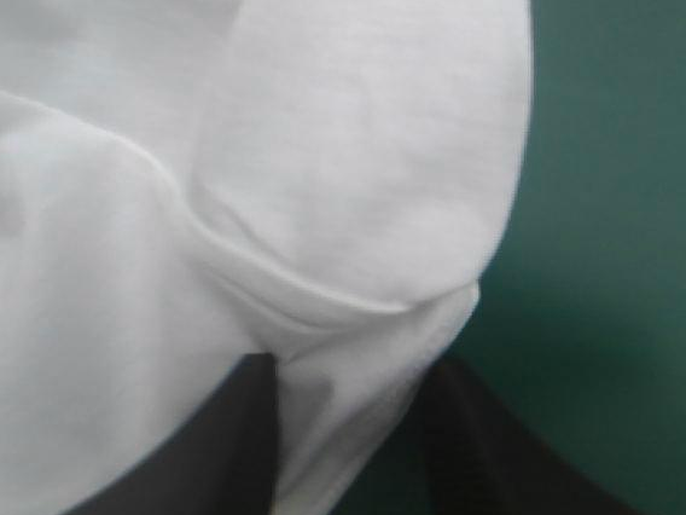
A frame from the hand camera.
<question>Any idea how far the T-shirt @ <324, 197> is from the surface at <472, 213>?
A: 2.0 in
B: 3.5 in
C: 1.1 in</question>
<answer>C</answer>
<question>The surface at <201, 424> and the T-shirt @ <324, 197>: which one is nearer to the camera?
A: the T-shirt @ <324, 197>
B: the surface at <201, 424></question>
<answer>B</answer>
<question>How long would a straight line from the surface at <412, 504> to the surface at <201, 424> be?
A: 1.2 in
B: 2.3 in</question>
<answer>B</answer>
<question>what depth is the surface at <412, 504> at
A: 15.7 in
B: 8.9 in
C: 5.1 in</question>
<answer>C</answer>
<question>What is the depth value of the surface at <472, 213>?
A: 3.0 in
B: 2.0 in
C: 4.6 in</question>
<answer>C</answer>
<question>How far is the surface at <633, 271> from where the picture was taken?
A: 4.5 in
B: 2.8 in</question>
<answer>A</answer>
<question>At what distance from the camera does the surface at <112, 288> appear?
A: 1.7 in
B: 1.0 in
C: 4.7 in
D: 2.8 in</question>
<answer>C</answer>
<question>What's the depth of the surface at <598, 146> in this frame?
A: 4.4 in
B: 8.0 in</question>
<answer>A</answer>
